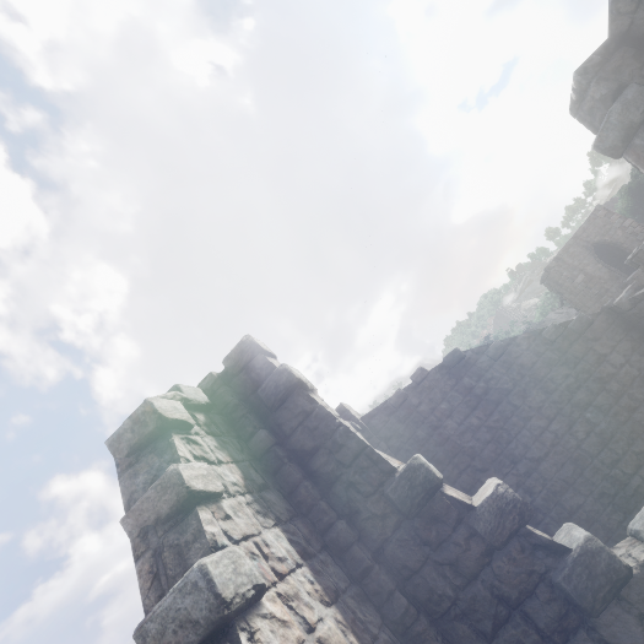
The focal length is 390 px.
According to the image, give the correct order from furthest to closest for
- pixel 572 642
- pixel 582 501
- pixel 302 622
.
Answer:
1. pixel 582 501
2. pixel 572 642
3. pixel 302 622

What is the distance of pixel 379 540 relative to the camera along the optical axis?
5413 millimetres

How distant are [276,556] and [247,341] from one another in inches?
137

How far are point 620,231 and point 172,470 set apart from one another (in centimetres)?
3541

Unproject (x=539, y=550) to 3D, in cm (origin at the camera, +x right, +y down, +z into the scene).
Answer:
(250, 262, 486)

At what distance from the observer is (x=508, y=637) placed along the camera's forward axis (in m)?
4.75

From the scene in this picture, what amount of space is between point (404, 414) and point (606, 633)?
400 inches

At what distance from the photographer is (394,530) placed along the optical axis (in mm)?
5390

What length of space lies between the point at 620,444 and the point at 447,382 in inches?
203

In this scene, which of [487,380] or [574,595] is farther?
[487,380]

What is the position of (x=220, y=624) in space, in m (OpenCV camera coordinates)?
(-0.74, 2.15, 2.94)

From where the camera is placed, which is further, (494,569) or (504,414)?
(504,414)

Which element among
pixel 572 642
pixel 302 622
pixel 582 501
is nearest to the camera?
pixel 302 622

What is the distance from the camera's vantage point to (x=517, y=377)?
13842 mm

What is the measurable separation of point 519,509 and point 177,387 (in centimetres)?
466

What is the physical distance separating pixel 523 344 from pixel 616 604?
10546 mm

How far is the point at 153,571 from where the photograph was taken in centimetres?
349

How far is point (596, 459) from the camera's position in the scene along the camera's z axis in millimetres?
12603

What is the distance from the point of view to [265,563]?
393cm

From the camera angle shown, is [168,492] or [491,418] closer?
[168,492]

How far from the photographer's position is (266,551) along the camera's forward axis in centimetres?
411

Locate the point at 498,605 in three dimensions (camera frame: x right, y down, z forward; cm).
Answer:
(201, 323, 485)

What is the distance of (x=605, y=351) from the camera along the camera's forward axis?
13302 mm
